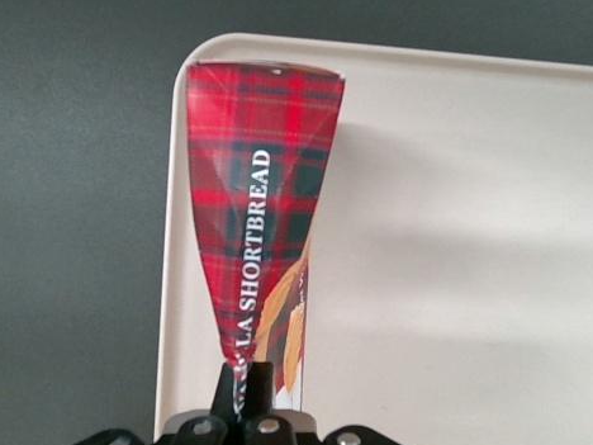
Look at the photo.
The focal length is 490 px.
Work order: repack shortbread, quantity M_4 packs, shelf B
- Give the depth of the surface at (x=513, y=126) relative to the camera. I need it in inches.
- around 10.9 inches
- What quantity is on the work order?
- M_4 packs
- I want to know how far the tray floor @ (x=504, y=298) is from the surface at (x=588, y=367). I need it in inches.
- around 2.6 inches
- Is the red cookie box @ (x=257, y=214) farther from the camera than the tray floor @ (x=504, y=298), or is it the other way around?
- the tray floor
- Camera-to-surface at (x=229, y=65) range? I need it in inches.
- around 4.8 inches
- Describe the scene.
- A black gripper is at the bottom of the view, at the narrow end of a red plaid shortbread package. Behind the package is a pale tray with rounded corners, resting on a dark grey surface.
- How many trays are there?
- There is one tray in view.
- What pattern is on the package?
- It has a tartan plaid pattern.
